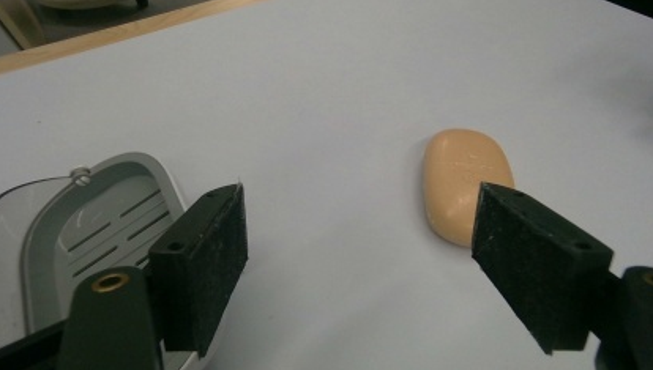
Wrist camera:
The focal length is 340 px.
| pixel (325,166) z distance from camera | 0.251 meters |
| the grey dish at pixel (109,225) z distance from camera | 0.180 meters |
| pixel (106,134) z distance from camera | 0.267 meters |
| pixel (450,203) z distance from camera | 0.206 meters |
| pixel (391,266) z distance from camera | 0.204 meters |
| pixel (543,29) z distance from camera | 0.373 meters |
